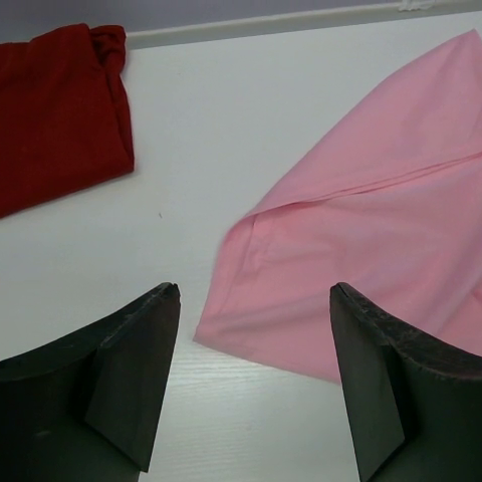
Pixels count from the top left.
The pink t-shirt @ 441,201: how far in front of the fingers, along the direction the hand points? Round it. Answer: 8 inches.
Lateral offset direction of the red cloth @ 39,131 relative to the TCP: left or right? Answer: Left.
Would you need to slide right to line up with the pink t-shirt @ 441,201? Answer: Yes.
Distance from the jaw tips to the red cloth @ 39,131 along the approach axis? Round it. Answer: 11 inches.
